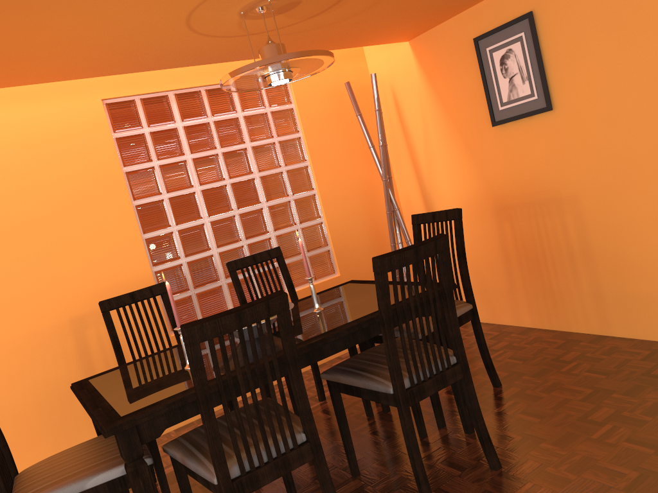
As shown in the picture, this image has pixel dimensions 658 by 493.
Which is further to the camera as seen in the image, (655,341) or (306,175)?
(306,175)

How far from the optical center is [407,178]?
3.64m

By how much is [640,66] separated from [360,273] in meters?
1.90

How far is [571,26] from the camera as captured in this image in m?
2.47

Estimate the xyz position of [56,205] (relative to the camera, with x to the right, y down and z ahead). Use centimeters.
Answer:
(-129, -20, 271)

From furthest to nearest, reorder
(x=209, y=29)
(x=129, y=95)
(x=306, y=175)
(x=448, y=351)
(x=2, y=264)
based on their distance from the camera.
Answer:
(x=306, y=175) > (x=129, y=95) > (x=2, y=264) > (x=209, y=29) > (x=448, y=351)

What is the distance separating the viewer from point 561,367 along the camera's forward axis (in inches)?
98.9

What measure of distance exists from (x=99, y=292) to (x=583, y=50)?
2.49 metres

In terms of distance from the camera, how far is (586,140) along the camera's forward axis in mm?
2551

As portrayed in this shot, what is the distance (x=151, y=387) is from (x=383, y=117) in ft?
8.18

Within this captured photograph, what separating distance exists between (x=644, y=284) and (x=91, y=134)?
2.67 metres

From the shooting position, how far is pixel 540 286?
9.80 feet

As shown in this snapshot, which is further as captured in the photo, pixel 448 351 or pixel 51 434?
pixel 51 434

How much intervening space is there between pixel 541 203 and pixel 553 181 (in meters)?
0.14

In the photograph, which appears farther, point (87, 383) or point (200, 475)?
point (87, 383)

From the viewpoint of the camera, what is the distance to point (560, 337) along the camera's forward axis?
2.86m

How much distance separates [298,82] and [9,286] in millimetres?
1904

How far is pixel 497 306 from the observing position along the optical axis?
3.29m

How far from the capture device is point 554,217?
2.81 m

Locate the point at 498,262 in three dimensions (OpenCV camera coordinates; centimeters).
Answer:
(95, 9, 319)

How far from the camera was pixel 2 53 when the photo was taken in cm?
188

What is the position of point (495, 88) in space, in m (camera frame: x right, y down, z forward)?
(0.83, -0.80, 2.86)

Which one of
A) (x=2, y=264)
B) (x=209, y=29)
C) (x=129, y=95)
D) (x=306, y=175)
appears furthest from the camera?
(x=306, y=175)
